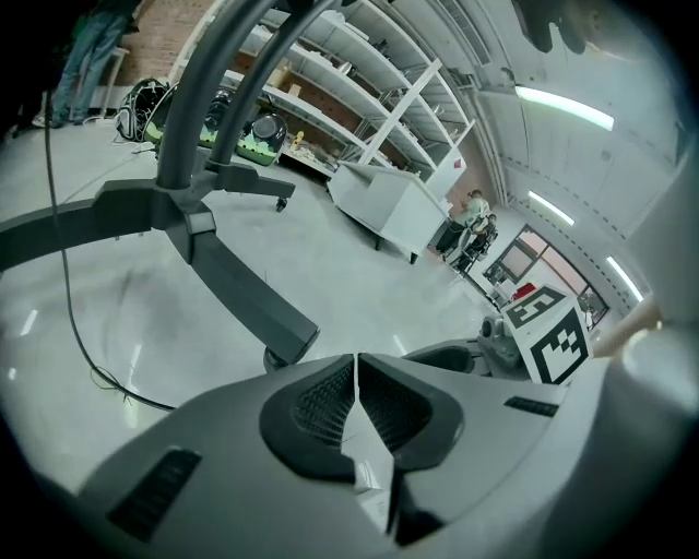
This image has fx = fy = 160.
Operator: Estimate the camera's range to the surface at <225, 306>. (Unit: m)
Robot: 0.151 m
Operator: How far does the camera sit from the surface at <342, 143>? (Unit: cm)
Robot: 186.4 cm
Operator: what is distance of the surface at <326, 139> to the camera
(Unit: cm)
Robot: 174.7 cm
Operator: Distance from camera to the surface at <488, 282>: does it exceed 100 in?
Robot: Yes
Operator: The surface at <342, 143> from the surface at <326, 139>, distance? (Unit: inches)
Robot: 9.3 in
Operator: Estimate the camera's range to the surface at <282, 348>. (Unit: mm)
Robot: 145 mm
